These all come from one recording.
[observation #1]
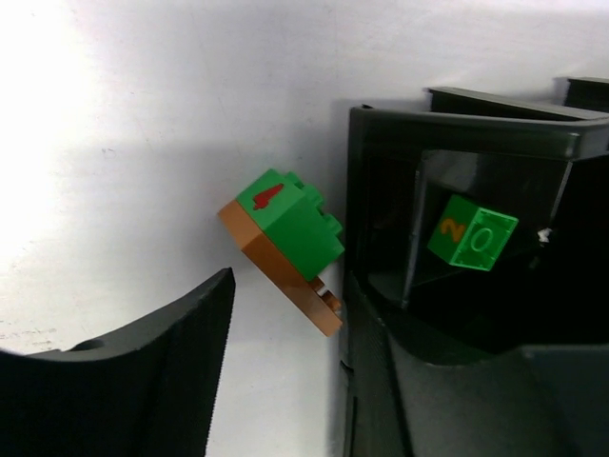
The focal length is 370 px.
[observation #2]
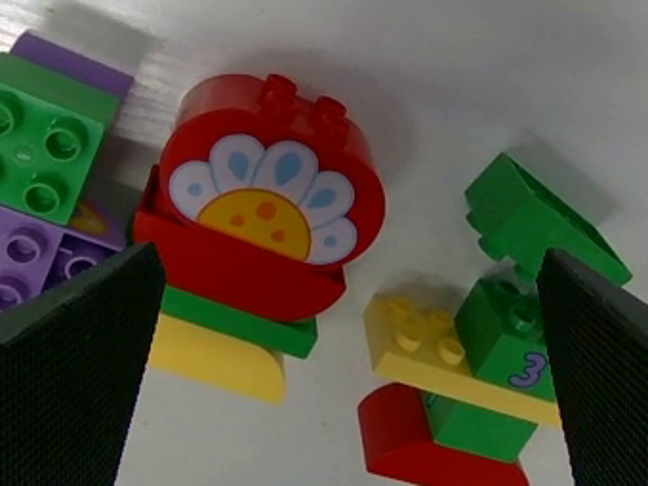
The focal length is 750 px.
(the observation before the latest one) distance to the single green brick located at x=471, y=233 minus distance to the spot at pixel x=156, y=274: 0.04 m
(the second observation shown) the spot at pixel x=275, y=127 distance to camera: 0.19 m
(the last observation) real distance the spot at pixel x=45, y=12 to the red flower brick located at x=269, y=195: 0.08 m
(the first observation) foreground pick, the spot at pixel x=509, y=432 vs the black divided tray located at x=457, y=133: the spot at pixel x=509, y=432
